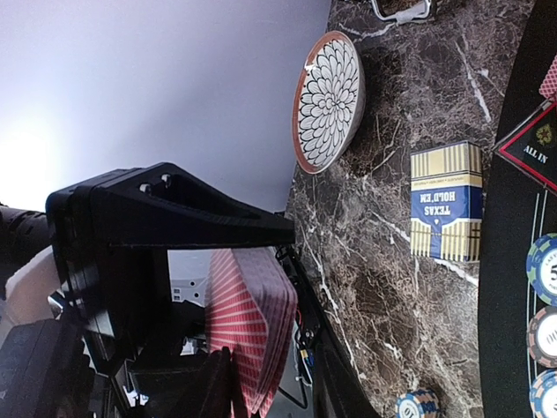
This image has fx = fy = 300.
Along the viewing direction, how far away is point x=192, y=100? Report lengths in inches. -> Roughly 20.2 inches
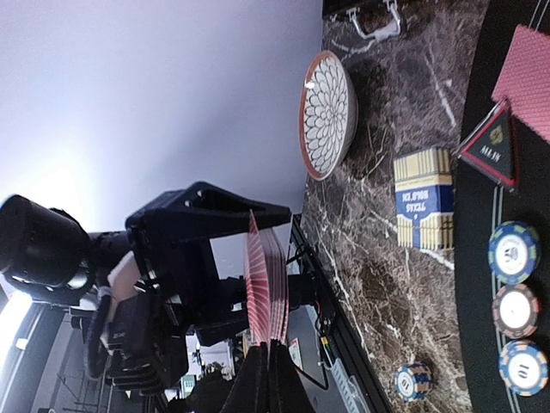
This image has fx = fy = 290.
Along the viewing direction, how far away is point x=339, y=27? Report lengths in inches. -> Roughly 16.5 inches
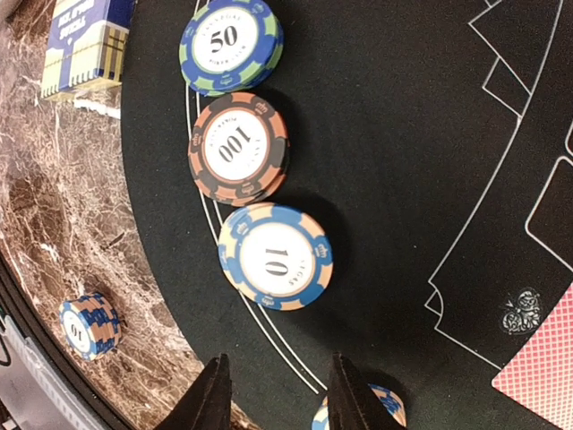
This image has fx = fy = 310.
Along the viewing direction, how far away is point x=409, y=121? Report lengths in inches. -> Roughly 3.8 inches
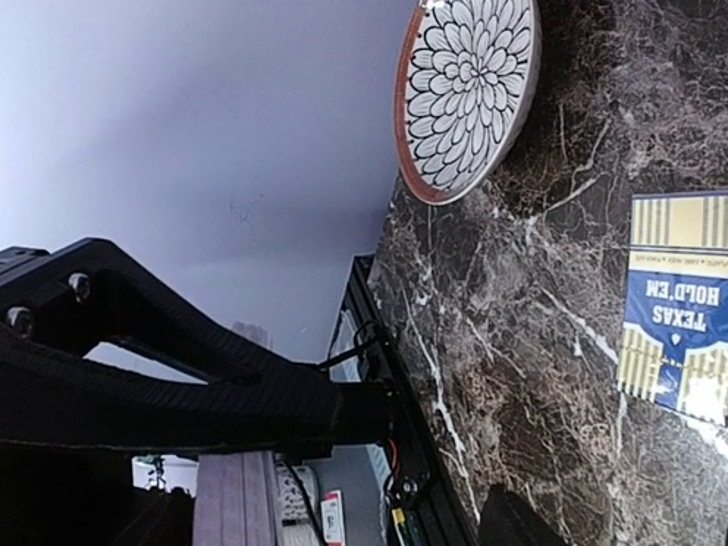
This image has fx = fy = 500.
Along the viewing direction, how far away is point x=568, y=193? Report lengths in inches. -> Roughly 10.9 inches
